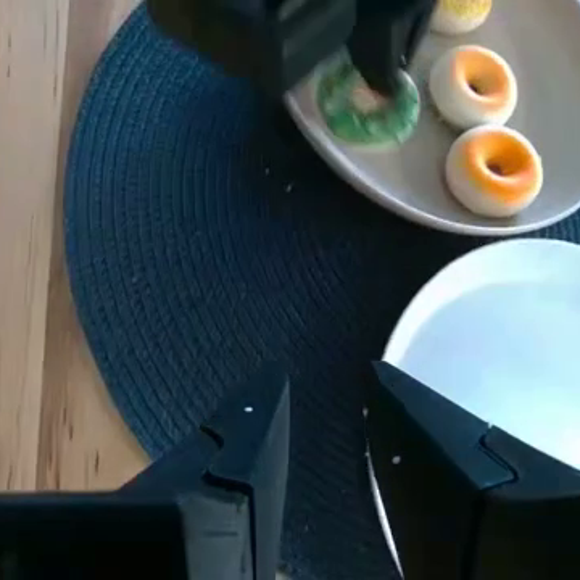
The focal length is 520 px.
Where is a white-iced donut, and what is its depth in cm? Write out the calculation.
Pixel: (474, 91)
Edge pixels: (430, 92), (515, 79)
Span in pixels = sqrt((515 - 430)**2 + (92 - 79)**2) = 86 px
Physical span ~ 4.6 cm
Distance from the camera = focal length * physical span / span in pixels = 520 * 4.6 / 86 = 27.8 cm
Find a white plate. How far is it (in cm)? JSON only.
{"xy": [542, 33], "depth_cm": 29.7}
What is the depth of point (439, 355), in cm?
24.5
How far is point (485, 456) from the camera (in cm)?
6.5
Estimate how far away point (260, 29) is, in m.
0.130
